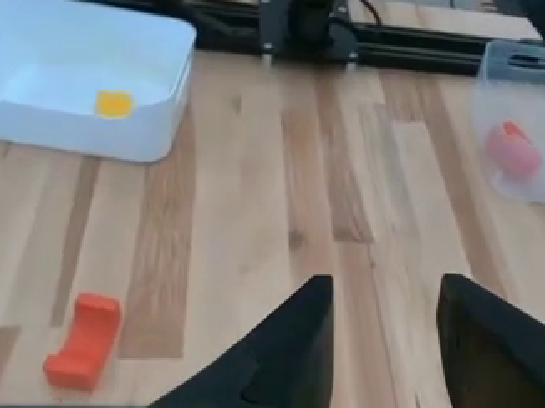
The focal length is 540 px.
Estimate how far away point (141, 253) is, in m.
0.462
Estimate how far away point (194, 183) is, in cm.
52.6
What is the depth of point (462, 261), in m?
0.526
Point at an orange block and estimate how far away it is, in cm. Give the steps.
Location: (74, 365)
Opposite edges: (62, 387), (107, 298)
Size in the image = √((107 - 62)² + (387 - 298)²) = 100 px
True size ≈ 6.6 cm
Depth = focal length · true size / size in the image = 540 · 6.6 / 100 = 35.6 cm
